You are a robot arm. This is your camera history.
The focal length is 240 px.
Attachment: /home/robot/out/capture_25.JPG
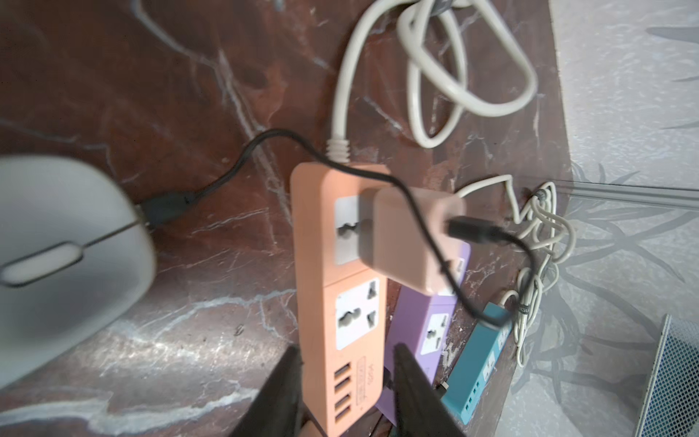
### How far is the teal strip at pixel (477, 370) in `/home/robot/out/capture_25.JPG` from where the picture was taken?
333 mm

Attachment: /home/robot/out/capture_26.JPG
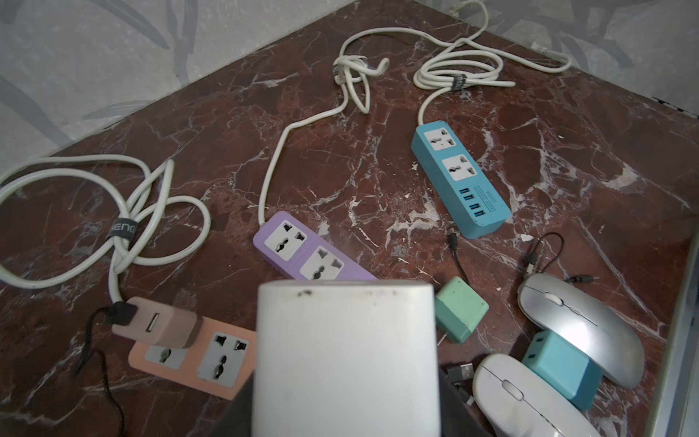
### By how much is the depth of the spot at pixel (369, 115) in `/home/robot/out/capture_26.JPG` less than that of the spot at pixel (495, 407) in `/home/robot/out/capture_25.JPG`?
167 mm

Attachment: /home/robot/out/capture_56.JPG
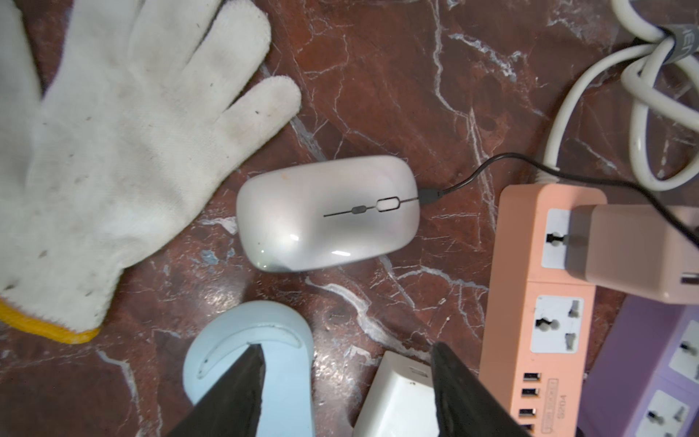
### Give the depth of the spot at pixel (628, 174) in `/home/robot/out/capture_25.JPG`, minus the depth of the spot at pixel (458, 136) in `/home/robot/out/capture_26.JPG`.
229 mm

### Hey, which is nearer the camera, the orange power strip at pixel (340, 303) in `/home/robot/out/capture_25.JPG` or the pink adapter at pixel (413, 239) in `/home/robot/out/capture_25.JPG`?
the pink adapter

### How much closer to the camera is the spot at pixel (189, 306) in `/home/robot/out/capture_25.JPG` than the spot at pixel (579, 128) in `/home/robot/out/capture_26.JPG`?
279 mm

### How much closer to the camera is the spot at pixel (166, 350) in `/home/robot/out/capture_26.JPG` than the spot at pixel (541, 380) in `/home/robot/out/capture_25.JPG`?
448 mm

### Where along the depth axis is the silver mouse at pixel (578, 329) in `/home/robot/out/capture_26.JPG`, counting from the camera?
229 mm

